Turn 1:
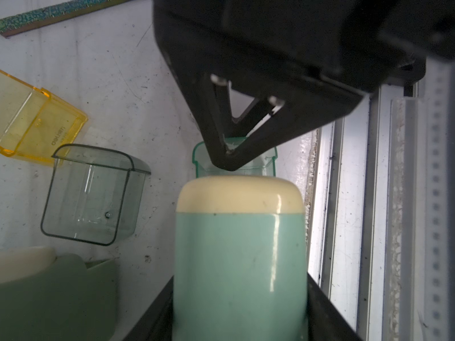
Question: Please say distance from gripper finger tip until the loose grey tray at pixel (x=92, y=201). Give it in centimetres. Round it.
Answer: 12 cm.

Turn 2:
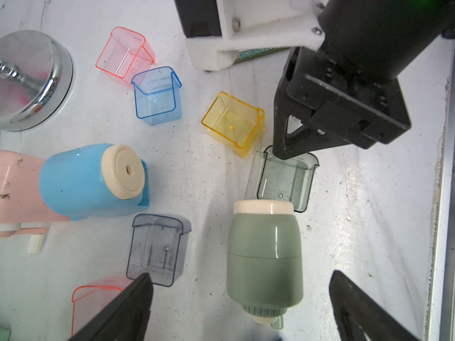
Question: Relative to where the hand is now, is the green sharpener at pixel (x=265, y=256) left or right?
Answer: Right.

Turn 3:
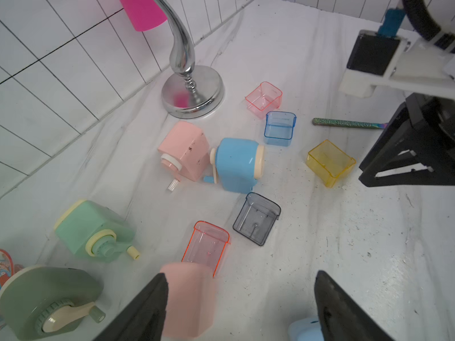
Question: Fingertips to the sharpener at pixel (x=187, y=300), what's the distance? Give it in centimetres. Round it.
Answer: 13 cm.

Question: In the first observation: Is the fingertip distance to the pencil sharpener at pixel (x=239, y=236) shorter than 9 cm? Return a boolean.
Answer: True

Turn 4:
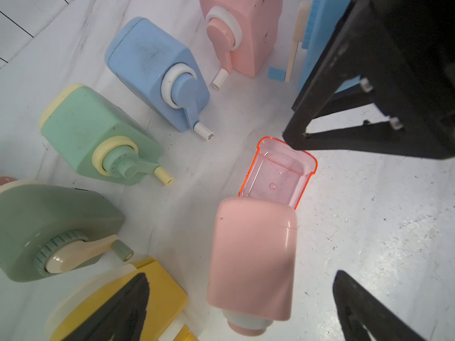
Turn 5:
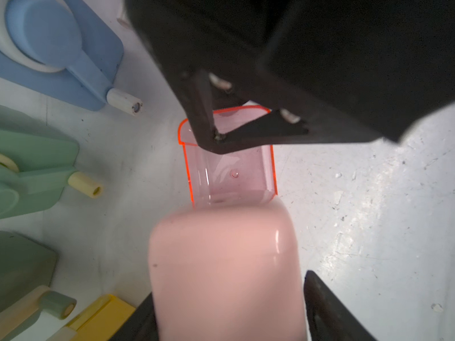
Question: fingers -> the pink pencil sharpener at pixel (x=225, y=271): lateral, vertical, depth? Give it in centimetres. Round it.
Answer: Left 0 cm, up 4 cm, back 3 cm.

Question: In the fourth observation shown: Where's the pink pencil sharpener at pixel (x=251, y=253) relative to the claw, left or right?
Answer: Right.

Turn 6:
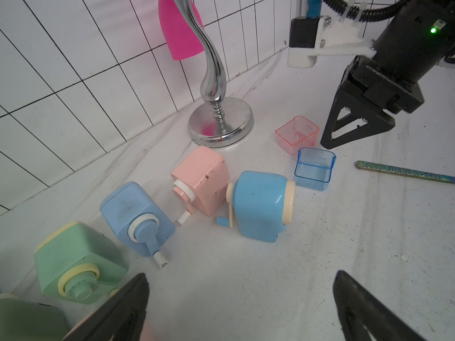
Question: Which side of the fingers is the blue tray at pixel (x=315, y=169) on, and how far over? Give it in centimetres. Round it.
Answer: Right 13 cm.

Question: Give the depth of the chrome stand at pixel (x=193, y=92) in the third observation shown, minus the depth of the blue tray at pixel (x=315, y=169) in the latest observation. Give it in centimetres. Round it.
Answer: 11 cm.

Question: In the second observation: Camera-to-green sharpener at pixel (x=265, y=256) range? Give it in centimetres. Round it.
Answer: 13 cm.

